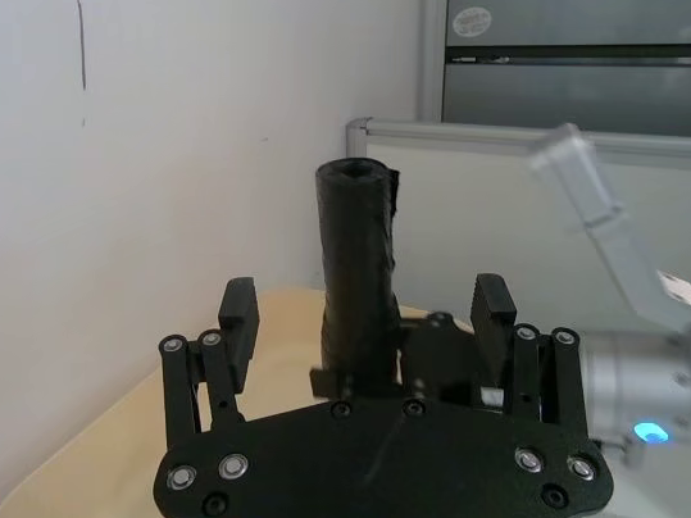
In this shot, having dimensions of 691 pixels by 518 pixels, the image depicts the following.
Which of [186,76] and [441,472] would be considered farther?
[186,76]

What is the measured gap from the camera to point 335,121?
2.367ft

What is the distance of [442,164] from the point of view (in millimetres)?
725

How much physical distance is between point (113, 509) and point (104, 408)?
0.308 ft

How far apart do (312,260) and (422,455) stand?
0.635m

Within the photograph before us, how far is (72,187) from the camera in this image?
1.227 feet

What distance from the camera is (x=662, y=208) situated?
0.622m

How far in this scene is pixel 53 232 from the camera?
1.206 ft

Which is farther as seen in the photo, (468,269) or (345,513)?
(468,269)

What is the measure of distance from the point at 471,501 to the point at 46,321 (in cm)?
37.6

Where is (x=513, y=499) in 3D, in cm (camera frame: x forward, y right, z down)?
(9.2, 3.1, 4.4)

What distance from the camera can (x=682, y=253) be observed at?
2.065 feet

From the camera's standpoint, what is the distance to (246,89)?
53.1cm

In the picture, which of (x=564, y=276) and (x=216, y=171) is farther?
(x=564, y=276)

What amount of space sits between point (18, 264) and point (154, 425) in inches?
6.59

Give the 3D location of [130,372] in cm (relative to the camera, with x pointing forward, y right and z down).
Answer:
(45.8, -19.4, 10.3)

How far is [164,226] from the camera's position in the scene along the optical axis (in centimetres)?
46.5
